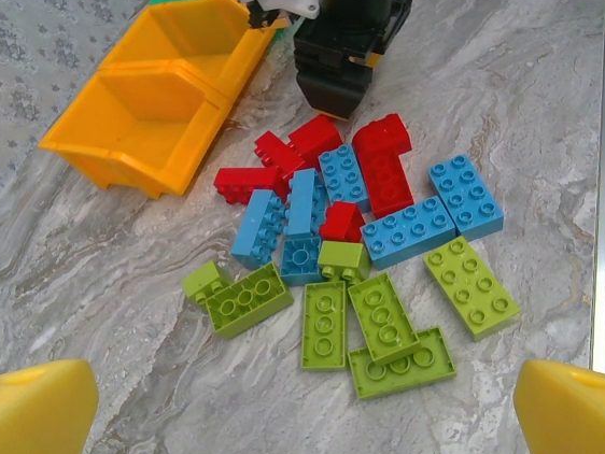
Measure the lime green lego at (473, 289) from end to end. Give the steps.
True size ~ 6.5 cm
Opposite edges: (445, 244), (499, 328)
Size in the image = sqrt((499 - 445)**2 + (328 - 244)**2) = 100 px
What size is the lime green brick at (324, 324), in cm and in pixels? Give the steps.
True size ~ 6.3 cm
Opposite edges: (324, 283), (324, 369)
Size in the image = 369 - 283 = 86 px
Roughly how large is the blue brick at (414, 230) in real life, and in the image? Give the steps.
True size ~ 6.2 cm
Opposite edges: (368, 249), (449, 216)
Size in the image = sqrt((449 - 368)**2 + (249 - 216)**2) = 87 px
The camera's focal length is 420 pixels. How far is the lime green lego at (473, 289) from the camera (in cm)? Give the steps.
Depth = focal length * true size / size in the image = 420 * 6.5 / 100 = 27.3 cm
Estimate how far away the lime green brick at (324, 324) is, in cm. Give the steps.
Depth = focal length * true size / size in the image = 420 * 6.3 / 86 = 30.8 cm
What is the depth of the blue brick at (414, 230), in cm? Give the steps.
Depth = focal length * true size / size in the image = 420 * 6.2 / 87 = 29.9 cm
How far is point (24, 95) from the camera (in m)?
0.633
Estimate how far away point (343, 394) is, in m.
0.286
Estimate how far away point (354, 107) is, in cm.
35.9
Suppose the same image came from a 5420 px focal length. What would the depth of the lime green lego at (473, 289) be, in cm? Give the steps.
Depth = focal length * true size / size in the image = 5420 * 6.5 / 100 = 352.3 cm
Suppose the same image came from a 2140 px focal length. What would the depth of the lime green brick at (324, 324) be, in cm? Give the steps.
Depth = focal length * true size / size in the image = 2140 * 6.3 / 86 = 156.8 cm
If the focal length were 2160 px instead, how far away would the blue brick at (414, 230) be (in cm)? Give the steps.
Depth = focal length * true size / size in the image = 2160 * 6.2 / 87 = 153.9 cm
